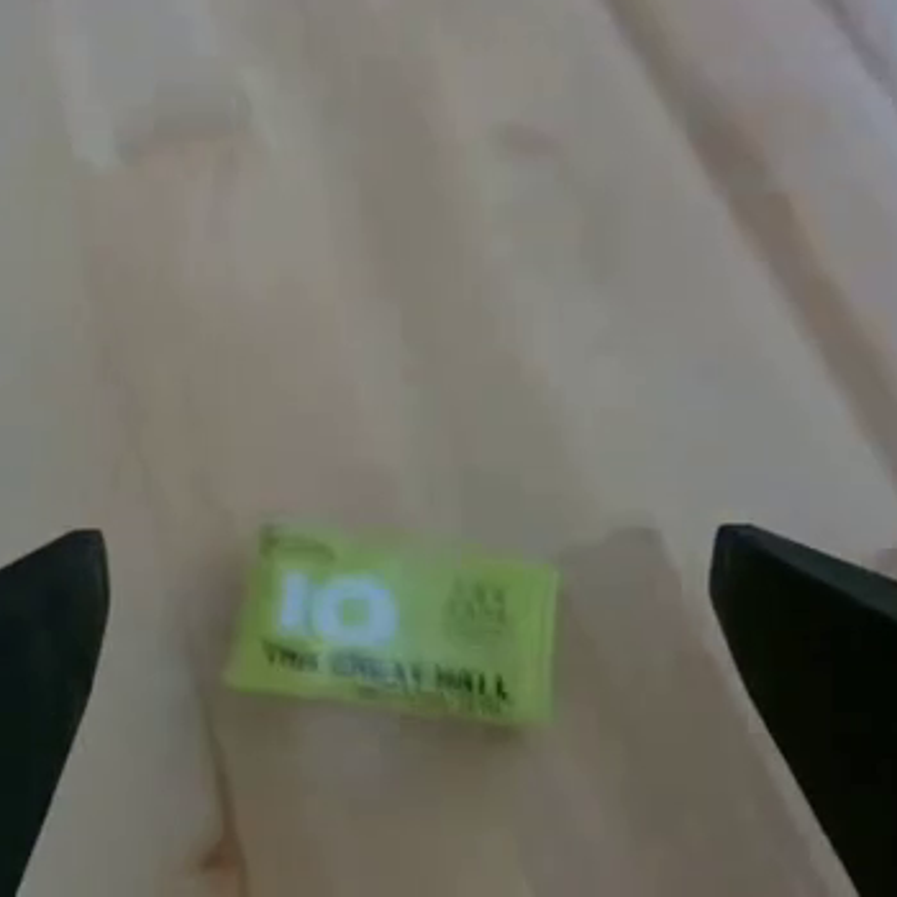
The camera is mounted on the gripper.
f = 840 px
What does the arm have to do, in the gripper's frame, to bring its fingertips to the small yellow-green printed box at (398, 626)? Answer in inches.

left 0.1 / down 0.9 / forward 0.9

